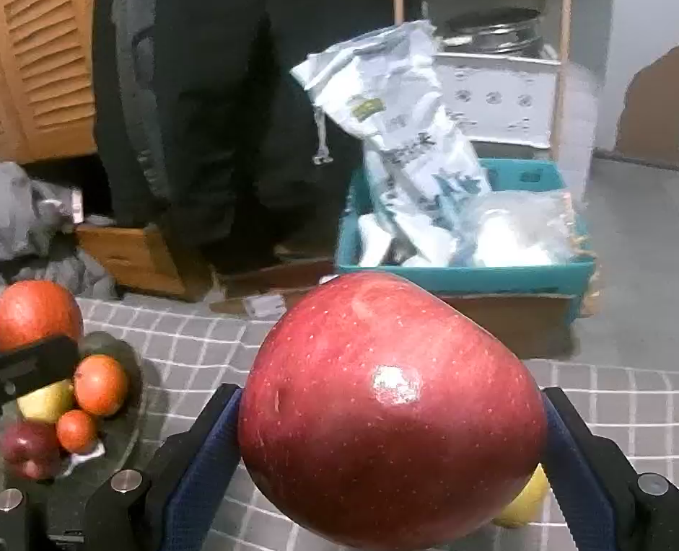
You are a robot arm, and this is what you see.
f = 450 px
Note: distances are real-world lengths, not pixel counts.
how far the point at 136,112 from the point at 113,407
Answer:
46.8 cm
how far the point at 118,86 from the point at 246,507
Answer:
65.4 cm
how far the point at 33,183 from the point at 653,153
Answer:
206.8 cm
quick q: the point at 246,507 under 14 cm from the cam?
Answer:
no
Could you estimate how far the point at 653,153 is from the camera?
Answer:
135.9 cm
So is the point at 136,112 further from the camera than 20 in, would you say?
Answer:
yes
